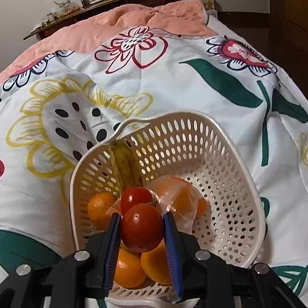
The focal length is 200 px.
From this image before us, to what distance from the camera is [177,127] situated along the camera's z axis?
0.209 metres

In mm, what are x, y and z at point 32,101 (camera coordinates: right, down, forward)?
(-171, -78, 236)

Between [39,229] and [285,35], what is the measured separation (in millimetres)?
2532

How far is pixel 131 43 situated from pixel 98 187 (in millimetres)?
331

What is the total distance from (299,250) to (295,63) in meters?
2.137

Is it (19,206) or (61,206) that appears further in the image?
(61,206)

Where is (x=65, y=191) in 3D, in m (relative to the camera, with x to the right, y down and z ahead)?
(-0.091, 0.038, 0.186)

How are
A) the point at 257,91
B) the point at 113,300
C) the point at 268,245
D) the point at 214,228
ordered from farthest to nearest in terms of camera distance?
the point at 257,91, the point at 214,228, the point at 268,245, the point at 113,300

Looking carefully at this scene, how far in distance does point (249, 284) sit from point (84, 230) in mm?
162

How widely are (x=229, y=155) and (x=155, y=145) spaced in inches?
3.47

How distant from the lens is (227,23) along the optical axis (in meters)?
2.276

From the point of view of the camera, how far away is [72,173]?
0.673ft

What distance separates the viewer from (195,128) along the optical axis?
0.667 ft

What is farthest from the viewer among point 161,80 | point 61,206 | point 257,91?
point 161,80

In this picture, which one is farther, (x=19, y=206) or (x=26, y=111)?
(x=26, y=111)

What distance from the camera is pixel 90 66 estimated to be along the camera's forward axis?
37.9 centimetres

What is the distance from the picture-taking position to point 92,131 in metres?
0.287

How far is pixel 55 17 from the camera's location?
1.862 meters

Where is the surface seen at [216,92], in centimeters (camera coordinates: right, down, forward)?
(9.1, -9.0, 26.3)

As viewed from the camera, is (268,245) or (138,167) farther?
(138,167)

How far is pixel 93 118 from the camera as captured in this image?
29.8cm

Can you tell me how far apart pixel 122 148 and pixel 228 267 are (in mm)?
157

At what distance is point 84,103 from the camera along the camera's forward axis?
30.2cm
